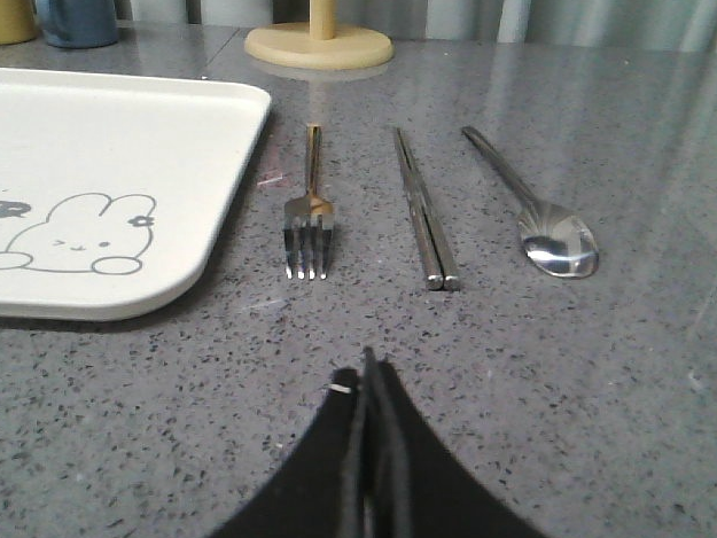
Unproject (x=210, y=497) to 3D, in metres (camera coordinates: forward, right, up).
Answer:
(0.159, -0.041, -0.063)

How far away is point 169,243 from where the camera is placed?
0.257 metres

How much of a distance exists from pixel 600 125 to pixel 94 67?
0.415 metres

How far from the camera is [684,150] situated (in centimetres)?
39.1

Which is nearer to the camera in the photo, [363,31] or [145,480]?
[145,480]

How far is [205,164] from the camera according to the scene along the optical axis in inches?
12.93

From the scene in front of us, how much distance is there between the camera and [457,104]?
0.452m

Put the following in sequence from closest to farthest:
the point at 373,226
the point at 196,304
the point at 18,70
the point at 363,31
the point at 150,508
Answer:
the point at 150,508 < the point at 196,304 < the point at 373,226 < the point at 18,70 < the point at 363,31

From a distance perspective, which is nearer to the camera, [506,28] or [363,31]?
[363,31]

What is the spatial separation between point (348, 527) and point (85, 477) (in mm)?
126

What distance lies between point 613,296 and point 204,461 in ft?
0.587

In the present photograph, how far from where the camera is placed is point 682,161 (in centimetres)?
37.7

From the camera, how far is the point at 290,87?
0.465 m

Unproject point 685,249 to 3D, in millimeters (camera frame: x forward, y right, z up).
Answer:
(282, 162, 10)

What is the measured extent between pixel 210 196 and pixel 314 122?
13.4 centimetres

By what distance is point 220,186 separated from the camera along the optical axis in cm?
30.7

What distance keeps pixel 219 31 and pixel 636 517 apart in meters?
0.603

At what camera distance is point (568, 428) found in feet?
0.607

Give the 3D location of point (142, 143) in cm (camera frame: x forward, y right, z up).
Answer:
(34.8, -13.3, 7.7)

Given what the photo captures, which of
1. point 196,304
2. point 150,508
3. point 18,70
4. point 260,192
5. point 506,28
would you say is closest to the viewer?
point 150,508

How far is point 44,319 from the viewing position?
0.214 meters

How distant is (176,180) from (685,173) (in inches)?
12.23
